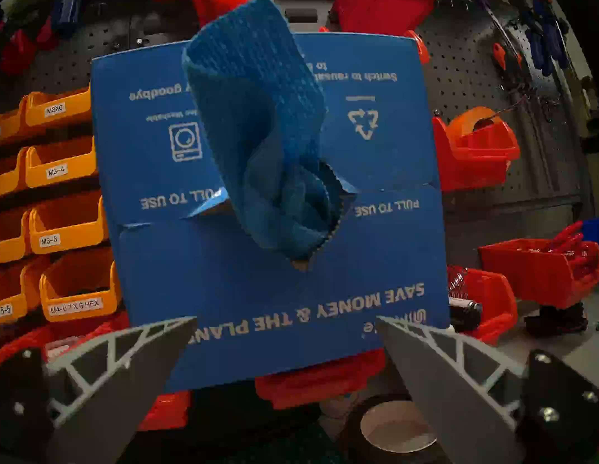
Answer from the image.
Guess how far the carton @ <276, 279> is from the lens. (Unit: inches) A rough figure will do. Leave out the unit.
5

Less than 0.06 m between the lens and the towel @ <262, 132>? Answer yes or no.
No.

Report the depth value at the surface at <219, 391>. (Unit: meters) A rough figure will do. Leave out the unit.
0.31

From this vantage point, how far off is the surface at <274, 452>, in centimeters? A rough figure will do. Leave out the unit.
25

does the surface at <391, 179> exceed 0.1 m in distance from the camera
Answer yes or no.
Yes.

